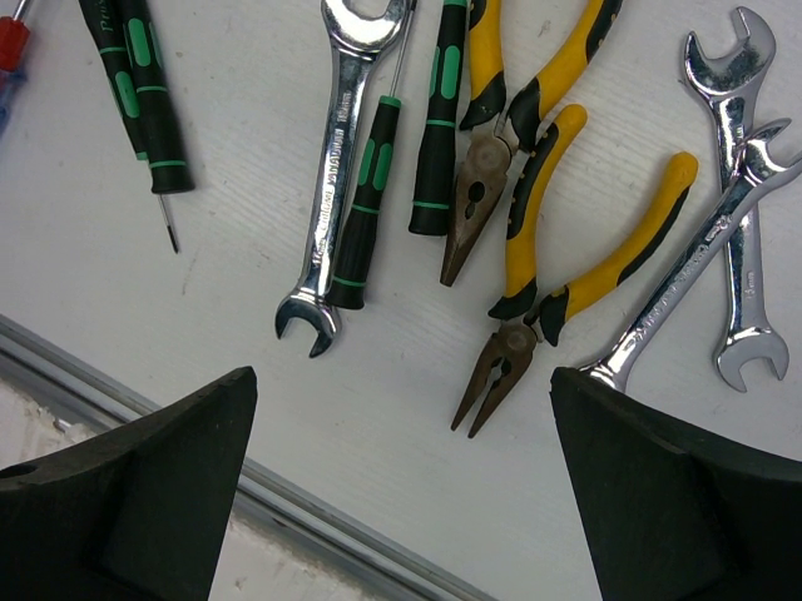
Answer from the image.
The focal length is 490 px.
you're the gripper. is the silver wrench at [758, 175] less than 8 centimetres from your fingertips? nope
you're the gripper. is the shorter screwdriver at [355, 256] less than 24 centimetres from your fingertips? yep
